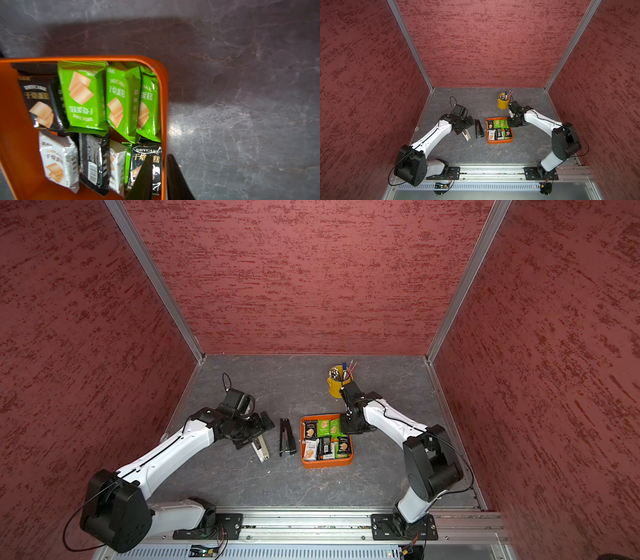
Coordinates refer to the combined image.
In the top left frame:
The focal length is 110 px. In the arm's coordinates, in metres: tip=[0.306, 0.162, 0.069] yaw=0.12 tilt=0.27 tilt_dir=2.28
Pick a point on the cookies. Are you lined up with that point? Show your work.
Cookies: at (83, 93)
Going straight down, the gripper lands at: (162, 140)
Error right in the picture ~ -0.086 m
Error up in the picture ~ 0.047 m
Picture right, in the arm's axes = (cos(yaw), sin(yaw)) = (cos(0.12), sin(0.12)) = (0.993, 0.120)
Picture up, in the arm's axes = (-sin(yaw), cos(yaw)) = (-0.120, 0.993)
Move = error right * picture right + error up * picture up = -0.086 * (0.993, 0.120) + 0.047 * (-0.120, 0.993) = (-0.091, 0.036) m
Target = tip + move = (0.306, 0.162) + (-0.091, 0.036) = (0.215, 0.198) m
Length of the move = sqrt((-0.091)**2 + 0.036**2) = 0.098 m
Lined up (within 0.02 m)? 0.098 >= 0.02, so no
